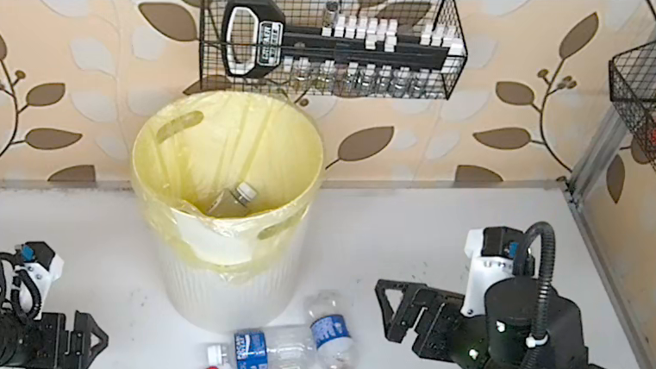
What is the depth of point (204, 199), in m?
1.064
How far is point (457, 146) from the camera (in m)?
1.194
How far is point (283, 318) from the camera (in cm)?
104.0
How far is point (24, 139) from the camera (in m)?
1.184
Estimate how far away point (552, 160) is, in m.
1.212
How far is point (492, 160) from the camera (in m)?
1.204
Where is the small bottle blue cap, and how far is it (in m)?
(331, 324), 0.965 m
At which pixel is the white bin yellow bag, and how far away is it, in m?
(227, 184), 1.065 m
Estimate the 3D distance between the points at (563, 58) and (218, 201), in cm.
61.4
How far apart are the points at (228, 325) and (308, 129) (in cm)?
33.3
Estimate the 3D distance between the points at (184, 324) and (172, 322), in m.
0.021
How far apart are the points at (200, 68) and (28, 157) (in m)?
0.501
